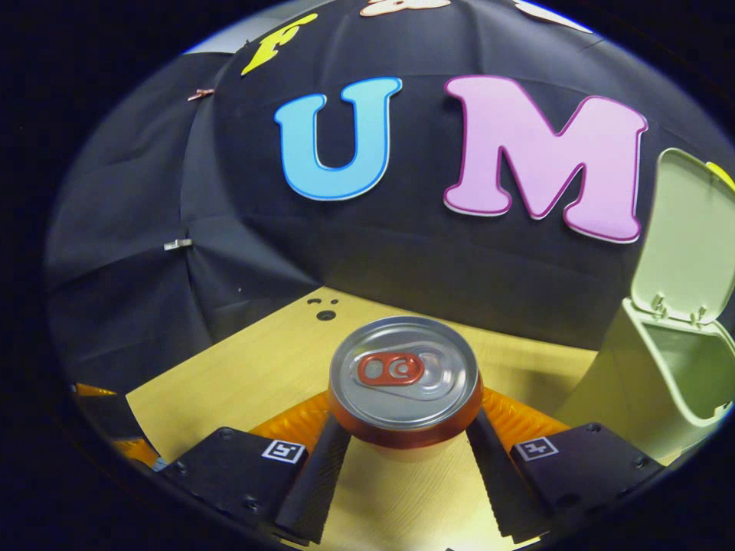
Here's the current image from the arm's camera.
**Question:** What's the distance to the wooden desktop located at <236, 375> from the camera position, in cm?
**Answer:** Somewhere near 41.4 centimetres.

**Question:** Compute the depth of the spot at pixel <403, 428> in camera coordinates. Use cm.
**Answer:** Its depth is about 6.9 centimetres.

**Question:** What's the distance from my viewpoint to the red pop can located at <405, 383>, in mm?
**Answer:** The camera is 80 millimetres from the red pop can located at <405, 383>.

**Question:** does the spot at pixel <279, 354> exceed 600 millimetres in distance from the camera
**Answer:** No.

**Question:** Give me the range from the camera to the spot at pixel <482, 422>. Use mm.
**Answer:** Roughly 83 millimetres.

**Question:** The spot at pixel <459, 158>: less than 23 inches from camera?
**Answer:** Yes.

